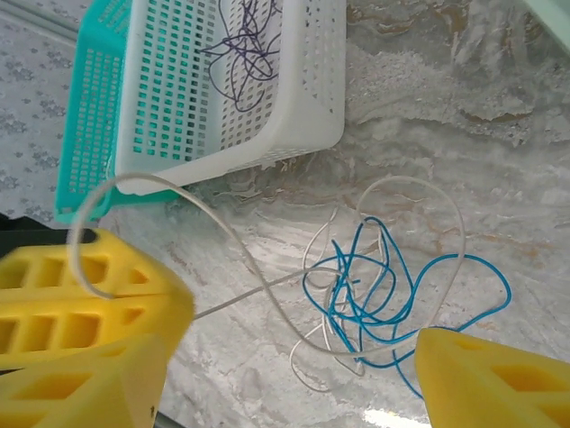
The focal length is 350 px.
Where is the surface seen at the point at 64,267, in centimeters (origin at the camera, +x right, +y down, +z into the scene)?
(-7.4, 1.8, 11.7)

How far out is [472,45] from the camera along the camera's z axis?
22.7 centimetres

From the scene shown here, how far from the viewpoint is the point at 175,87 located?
1.325ft

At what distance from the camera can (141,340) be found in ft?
0.28

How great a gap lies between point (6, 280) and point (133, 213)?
20.14 inches

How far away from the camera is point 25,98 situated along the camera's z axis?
2.347 feet

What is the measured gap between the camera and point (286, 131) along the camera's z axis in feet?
0.68

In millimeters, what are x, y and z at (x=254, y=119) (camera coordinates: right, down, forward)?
(-32, -100, 373)

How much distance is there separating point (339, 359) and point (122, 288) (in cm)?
20.6

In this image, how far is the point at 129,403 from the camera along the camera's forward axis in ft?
0.25

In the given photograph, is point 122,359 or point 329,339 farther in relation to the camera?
point 329,339

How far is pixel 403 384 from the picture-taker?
23.1cm

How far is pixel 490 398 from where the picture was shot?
62 mm

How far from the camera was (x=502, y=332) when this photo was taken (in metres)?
0.20

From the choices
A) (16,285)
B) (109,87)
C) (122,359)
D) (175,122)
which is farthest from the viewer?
(109,87)

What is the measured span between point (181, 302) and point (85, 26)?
65.5 cm

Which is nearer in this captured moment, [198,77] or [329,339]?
[329,339]

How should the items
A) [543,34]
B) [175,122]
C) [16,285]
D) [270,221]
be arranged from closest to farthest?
[16,285]
[543,34]
[270,221]
[175,122]

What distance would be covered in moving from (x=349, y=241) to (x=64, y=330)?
0.688ft

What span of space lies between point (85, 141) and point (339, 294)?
520 millimetres

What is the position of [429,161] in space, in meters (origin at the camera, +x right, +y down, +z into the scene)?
(0.098, -0.036, 0.239)

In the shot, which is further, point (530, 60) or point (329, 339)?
point (329, 339)

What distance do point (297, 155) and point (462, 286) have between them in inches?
7.12
